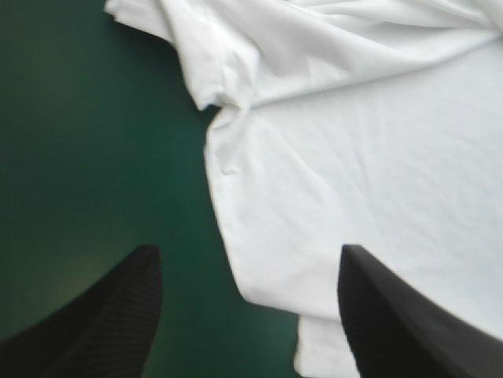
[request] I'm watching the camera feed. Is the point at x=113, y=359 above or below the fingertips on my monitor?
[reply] below
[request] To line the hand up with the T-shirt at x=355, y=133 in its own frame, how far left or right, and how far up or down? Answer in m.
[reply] 0.096 right / 0.021 down
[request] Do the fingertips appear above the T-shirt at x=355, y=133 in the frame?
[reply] no
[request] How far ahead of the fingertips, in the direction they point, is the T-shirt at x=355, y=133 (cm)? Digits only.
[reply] 23.4
